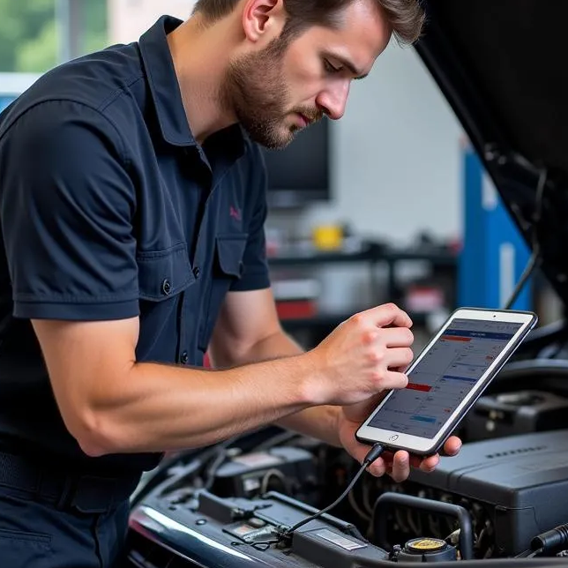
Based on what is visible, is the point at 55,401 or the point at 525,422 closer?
the point at 55,401

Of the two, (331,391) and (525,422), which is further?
(525,422)

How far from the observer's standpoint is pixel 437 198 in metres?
8.07

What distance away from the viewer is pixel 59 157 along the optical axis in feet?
4.50

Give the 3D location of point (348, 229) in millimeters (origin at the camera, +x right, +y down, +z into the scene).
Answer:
(434, -362, 7534)

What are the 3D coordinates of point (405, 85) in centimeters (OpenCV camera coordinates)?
(85, -138, 787)

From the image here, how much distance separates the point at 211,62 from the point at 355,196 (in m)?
6.38

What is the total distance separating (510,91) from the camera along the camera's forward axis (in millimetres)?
2210

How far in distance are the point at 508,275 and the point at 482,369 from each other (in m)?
3.58

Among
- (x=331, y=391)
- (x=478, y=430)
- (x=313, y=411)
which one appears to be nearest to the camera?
(x=331, y=391)

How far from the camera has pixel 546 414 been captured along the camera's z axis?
2.09 metres

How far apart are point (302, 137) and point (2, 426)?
19.4 ft

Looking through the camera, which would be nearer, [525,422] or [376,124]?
[525,422]

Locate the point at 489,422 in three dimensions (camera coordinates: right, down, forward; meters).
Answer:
(0.40, 0.27, 2.17)

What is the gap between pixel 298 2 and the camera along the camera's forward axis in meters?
1.52

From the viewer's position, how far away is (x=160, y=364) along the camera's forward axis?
4.63 ft

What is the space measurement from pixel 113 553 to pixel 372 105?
6426 mm

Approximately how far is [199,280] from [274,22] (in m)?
0.41

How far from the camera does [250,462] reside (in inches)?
79.7

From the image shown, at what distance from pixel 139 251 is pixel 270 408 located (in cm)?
27

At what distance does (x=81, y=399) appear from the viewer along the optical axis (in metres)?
1.37

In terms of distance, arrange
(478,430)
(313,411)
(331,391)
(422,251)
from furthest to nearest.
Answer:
(422,251)
(478,430)
(313,411)
(331,391)

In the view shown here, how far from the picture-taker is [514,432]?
210cm
